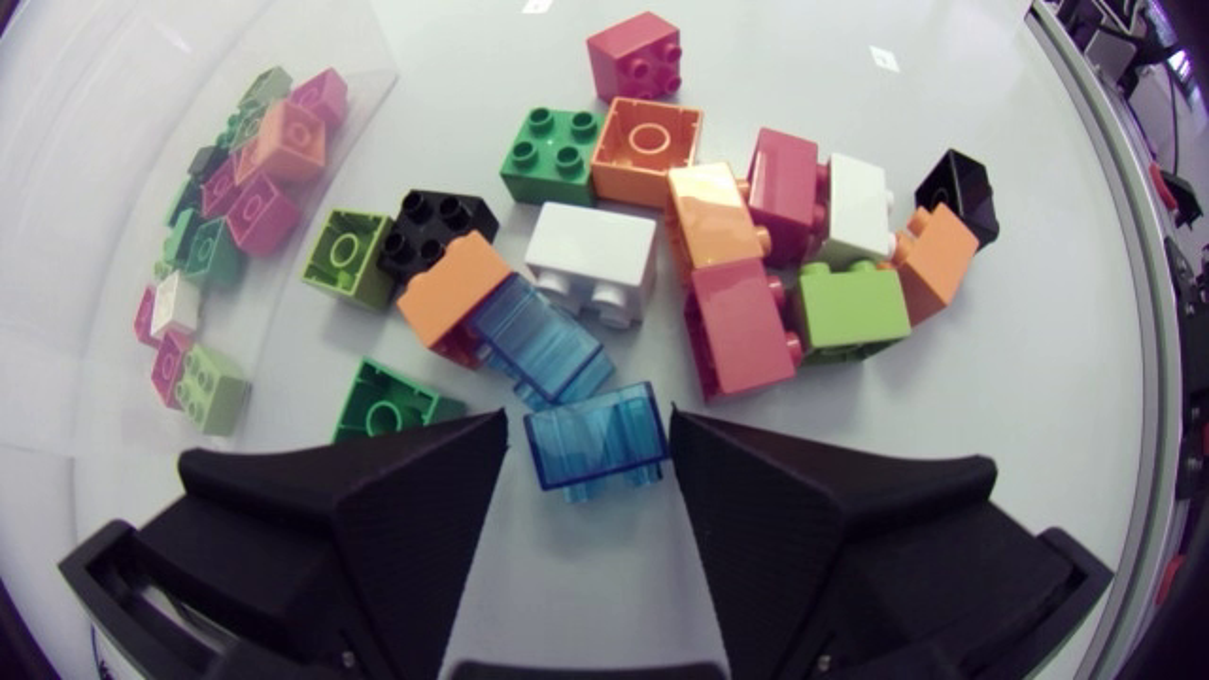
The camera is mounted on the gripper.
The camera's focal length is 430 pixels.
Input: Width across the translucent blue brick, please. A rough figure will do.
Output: approximately 0.02 m
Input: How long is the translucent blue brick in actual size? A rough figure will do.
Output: approximately 0.03 m
